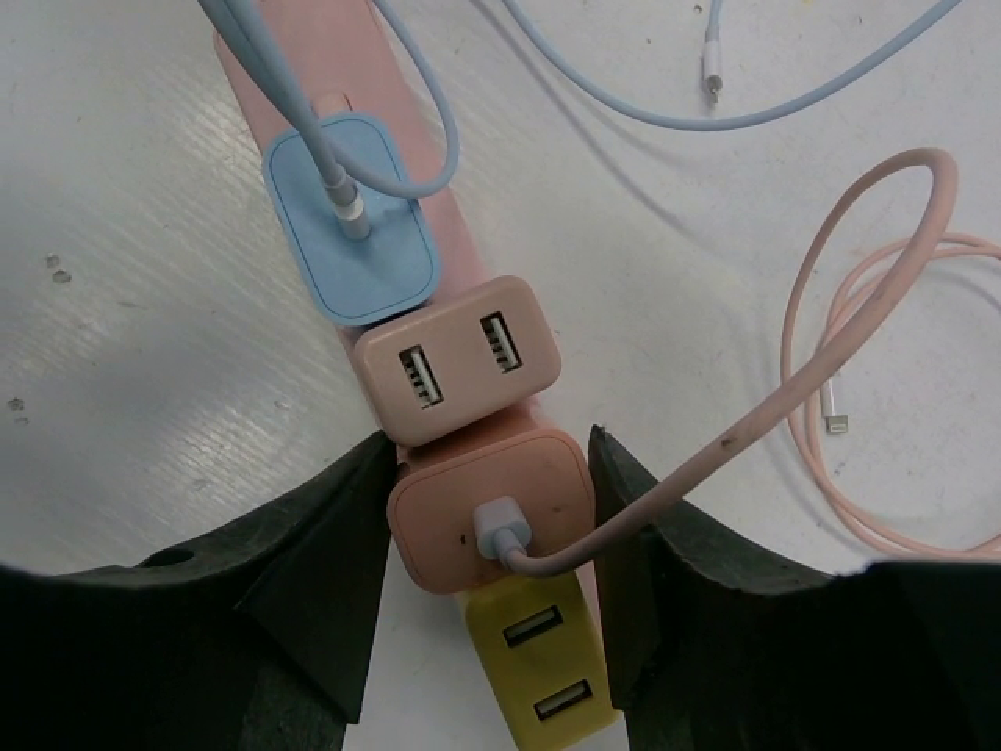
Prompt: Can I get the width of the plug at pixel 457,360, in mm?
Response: around 25 millimeters

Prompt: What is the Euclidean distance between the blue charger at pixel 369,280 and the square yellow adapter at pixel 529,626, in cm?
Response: around 7.9 centimeters

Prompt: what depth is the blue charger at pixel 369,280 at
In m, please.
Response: around 0.125 meters

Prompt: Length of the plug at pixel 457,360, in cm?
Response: around 3.9 centimeters

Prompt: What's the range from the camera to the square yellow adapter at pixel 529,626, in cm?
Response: around 12.8 centimeters

